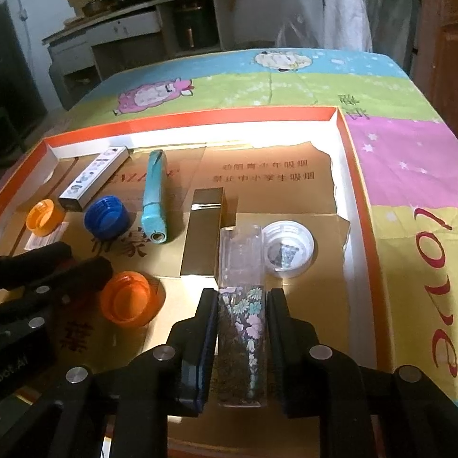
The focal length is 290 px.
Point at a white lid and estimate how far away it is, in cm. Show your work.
Pixel: (288, 241)
Edge pixels: (287, 220), (290, 276)
Size in the image = sqrt((290 - 287)^2 + (276 - 220)^2) = 56 px
True size: about 3.0 cm
Distance = focal length * true size / size in the image = 290 * 3.0 / 56 = 15.5 cm
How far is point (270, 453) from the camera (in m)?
0.094
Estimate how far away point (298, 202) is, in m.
0.183
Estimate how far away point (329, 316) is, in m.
0.134
